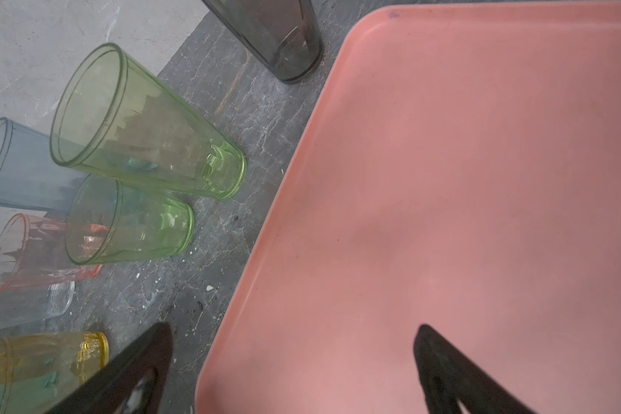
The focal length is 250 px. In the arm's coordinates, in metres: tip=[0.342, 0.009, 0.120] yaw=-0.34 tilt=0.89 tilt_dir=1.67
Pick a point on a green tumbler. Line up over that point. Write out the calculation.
Green tumbler: at (129, 132)
Where the gripper would land: (357, 306)
Gap right in the picture ≈ -0.106 m
Gap up in the picture ≈ 0.102 m
Picture right, in the arm's axes = (cos(yaw), sin(yaw)) = (cos(-0.34), sin(-0.34)) = (0.943, -0.333)
Picture up, in the arm's axes = (-sin(yaw), cos(yaw)) = (0.333, 0.943)
Move = gap right × picture right + gap up × picture up = -0.106 × (0.943, -0.333) + 0.102 × (0.333, 0.943) = (-0.066, 0.131) m
New position = tip + move = (0.342, 0.009) + (-0.066, 0.131) = (0.276, 0.140) m
Distance to move = √((-0.066)² + 0.131²) = 0.147 m
Lined up to begin with (within 0.02 m)? 0.147 ≥ 0.02, so no
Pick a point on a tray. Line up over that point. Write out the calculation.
Tray: at (466, 210)
Where the gripper would land: (357, 306)
Gap right in the picture ≈ 0.079 m
Gap up in the picture ≈ 0.059 m
Picture right, in the arm's axes = (cos(yaw), sin(yaw)) = (cos(-0.34), sin(-0.34)) = (0.943, -0.333)
Picture up, in the arm's axes = (-sin(yaw), cos(yaw)) = (0.333, 0.943)
Move = gap right × picture right + gap up × picture up = 0.079 × (0.943, -0.333) + 0.059 × (0.333, 0.943) = (0.094, 0.029) m
New position = tip + move = (0.342, 0.009) + (0.094, 0.029) = (0.436, 0.038) m
Distance to move = √(0.094² + 0.029²) = 0.098 m
Lined up to begin with (within 0.02 m)? 0.098 ≥ 0.02, so no
